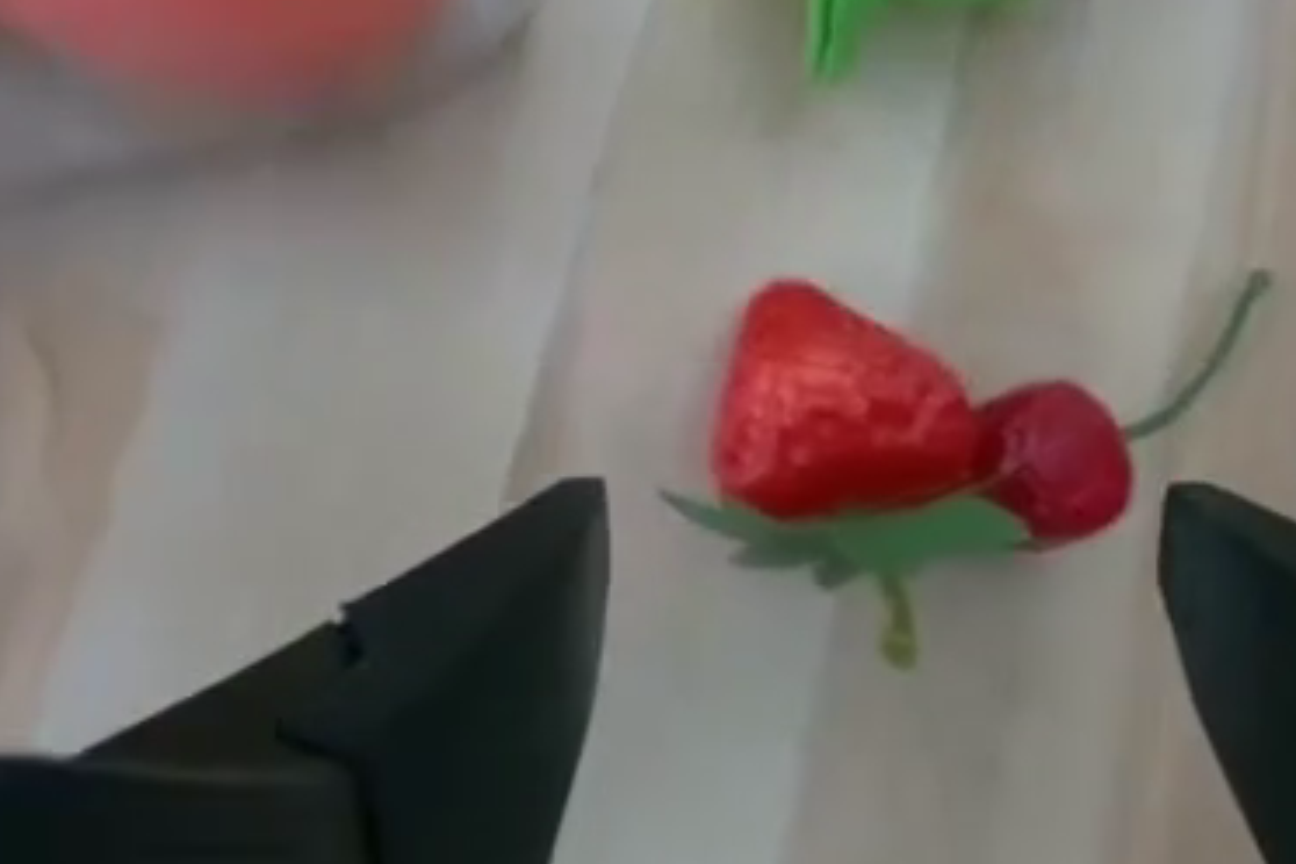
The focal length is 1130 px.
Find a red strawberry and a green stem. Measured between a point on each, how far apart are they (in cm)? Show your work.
Red strawberry: at (841, 402), depth ≈ 13.3 cm
Green stem: at (1207, 374), depth ≈ 17.1 cm
Offset in the image plane ≈ 5.7 cm
Depth offset = 17.1 - 13.3 = 3.8 cm
Total distance = √(offset in the image plane² + depth offset²) = √(5.7² + 3.8²) = 6.9 cm
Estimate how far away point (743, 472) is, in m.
0.134
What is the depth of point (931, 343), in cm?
15.9
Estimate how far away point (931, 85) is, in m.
0.164
